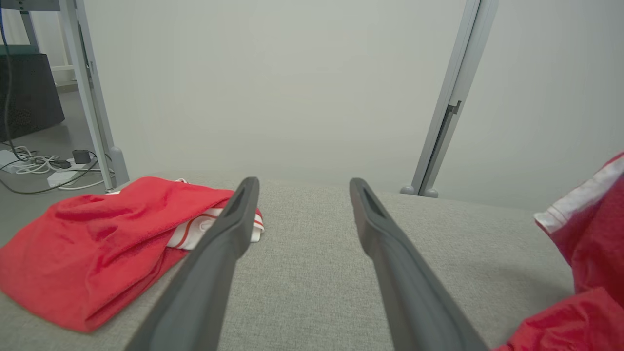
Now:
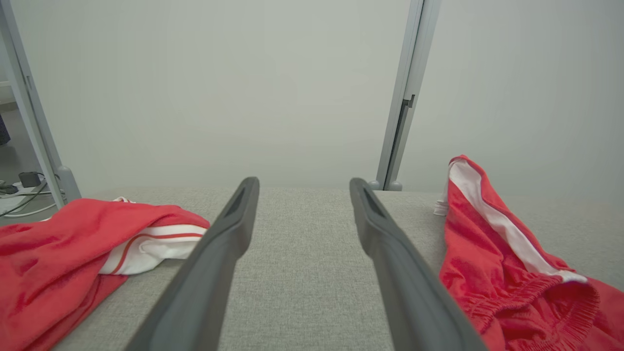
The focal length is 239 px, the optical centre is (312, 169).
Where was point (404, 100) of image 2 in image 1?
[449, 106]
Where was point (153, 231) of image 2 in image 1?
[214, 212]
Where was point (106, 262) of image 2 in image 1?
[172, 236]
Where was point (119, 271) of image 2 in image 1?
[181, 245]
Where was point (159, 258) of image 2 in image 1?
hidden
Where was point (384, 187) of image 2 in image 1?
[419, 193]
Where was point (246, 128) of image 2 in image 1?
[286, 124]
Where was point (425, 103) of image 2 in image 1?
[472, 109]
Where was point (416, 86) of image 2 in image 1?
[463, 92]
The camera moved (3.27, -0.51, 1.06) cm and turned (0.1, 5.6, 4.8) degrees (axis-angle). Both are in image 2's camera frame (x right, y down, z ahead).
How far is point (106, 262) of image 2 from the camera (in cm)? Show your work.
Match in image 1: (172, 236)
Lens distortion: too large to triangulate
Depth ≈ 21.2 cm
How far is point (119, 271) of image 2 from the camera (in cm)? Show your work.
Match in image 1: (181, 245)
Lens distortion: too large to triangulate
Depth ≈ 22.1 cm
